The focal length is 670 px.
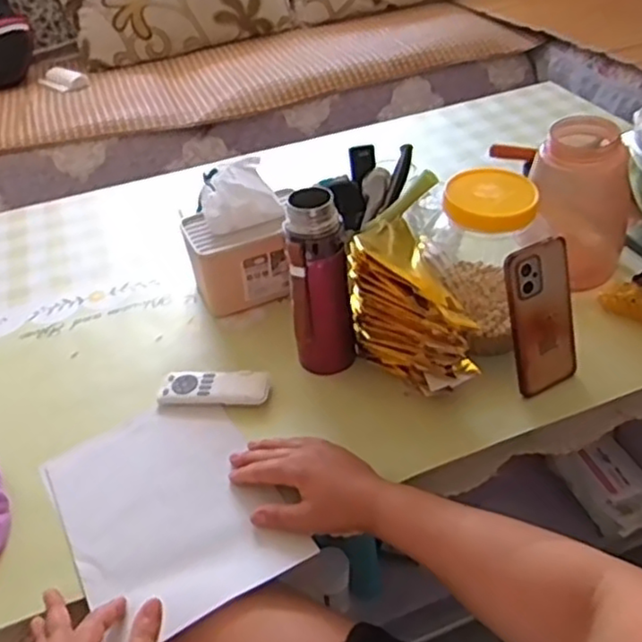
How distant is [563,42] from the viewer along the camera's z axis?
177.4 cm

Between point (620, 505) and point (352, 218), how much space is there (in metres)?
0.552

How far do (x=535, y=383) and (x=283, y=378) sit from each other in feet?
0.922

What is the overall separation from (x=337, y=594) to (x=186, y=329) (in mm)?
398

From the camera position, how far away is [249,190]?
85.1 centimetres

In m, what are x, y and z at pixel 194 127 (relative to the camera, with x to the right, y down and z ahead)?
(-0.303, -0.465, 1.597)

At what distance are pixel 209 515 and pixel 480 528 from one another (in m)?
0.256

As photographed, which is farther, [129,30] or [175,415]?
[129,30]

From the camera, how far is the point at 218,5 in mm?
1904

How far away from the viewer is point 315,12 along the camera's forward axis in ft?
6.587

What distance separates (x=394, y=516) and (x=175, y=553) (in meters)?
0.206

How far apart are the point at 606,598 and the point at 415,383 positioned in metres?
0.316

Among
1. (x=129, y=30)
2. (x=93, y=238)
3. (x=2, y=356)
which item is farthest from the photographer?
(x=129, y=30)

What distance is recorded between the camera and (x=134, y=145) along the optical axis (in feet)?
5.131

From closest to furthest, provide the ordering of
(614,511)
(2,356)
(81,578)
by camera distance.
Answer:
(81,578) < (2,356) < (614,511)

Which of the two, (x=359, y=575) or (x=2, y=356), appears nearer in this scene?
(x=2, y=356)

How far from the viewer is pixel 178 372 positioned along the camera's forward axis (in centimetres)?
78.9

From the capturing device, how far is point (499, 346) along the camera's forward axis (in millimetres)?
767

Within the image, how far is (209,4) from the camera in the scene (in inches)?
74.53

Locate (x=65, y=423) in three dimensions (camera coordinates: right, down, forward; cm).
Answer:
(-28.5, 11.3, 75.7)

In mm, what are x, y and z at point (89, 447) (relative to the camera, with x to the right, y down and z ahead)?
(-249, 135, 730)

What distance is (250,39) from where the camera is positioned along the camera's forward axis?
197.3 centimetres

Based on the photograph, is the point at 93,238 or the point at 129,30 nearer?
the point at 93,238
